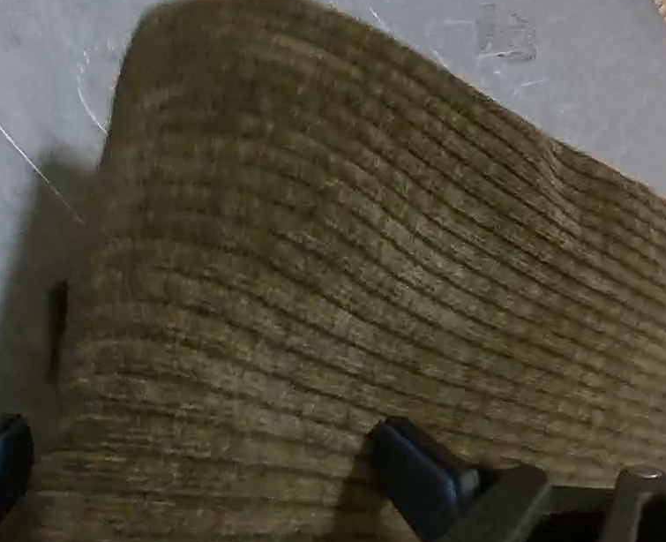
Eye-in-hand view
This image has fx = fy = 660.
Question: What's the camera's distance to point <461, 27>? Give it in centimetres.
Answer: Maybe 50.0 cm.

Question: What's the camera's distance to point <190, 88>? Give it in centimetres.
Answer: Maybe 14.7 cm.

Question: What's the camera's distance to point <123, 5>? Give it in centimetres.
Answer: Maybe 26.5 cm.

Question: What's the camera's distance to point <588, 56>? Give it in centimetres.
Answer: Maybe 72.9 cm.

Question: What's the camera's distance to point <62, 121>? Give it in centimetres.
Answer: Maybe 22.5 cm.

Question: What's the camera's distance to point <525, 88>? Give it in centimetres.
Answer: Maybe 54.3 cm.

